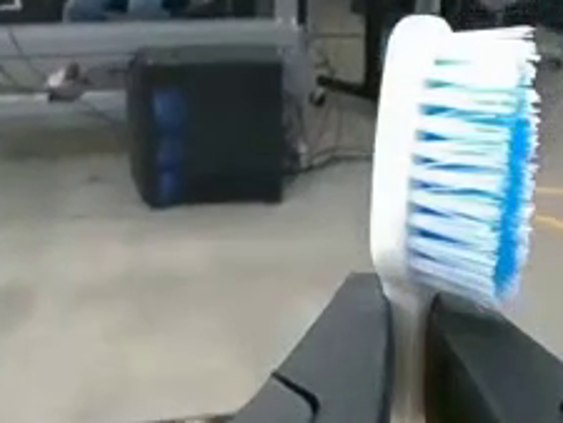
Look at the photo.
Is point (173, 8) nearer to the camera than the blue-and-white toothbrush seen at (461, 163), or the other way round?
The blue-and-white toothbrush seen at (461, 163).
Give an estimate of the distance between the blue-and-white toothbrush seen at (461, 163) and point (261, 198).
266 centimeters.
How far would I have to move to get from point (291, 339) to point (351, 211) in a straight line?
77 centimeters.
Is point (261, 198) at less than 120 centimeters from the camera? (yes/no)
No.
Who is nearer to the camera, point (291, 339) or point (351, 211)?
Point (291, 339).
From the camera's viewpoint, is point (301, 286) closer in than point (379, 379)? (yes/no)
No.
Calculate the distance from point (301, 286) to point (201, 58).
80 centimeters.
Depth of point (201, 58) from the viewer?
253 centimeters.
